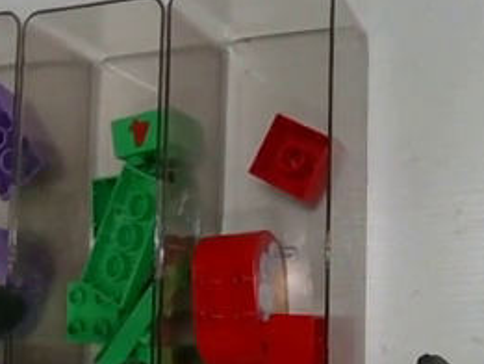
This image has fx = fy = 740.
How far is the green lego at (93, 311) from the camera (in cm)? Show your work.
Real size ≈ 2.8 cm
Endpoints: (93, 286), (93, 342)
Apparent size = 342 - 286 = 56 px
Distance from the camera = focal length · real size / apparent size = 740 · 2.8 / 56 = 37.0 cm
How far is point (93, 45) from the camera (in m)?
0.392
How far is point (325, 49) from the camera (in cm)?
36.4
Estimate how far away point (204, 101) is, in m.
0.364
